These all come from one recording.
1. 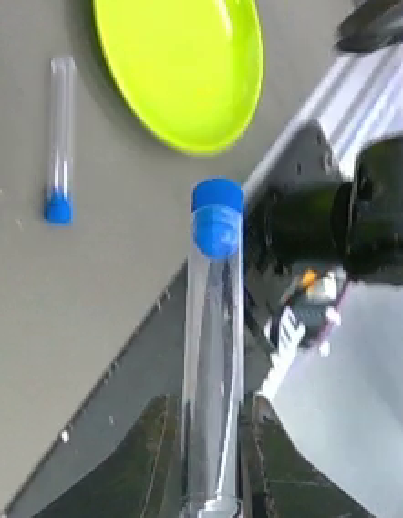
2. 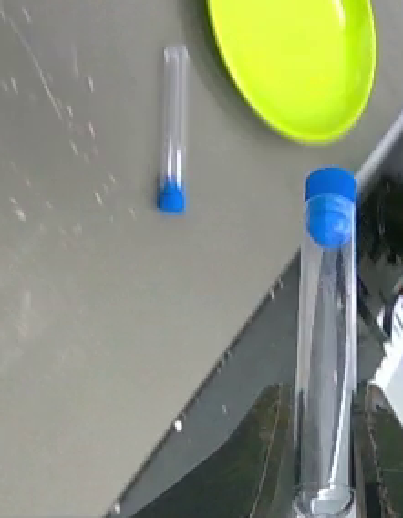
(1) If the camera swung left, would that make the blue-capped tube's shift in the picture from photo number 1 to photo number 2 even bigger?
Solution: yes
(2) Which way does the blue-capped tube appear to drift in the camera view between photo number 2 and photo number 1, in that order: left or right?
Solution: left
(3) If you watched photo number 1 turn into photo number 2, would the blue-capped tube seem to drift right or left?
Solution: right
